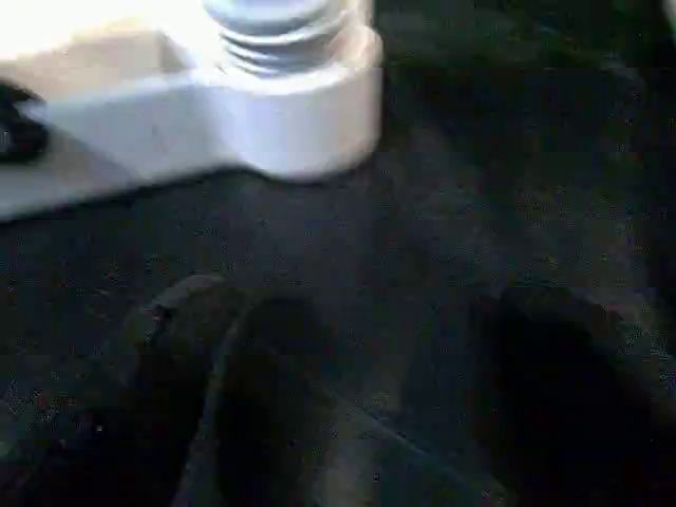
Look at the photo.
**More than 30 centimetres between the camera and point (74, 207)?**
no

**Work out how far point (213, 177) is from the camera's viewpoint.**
0.141 metres

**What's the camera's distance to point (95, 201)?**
0.139 metres

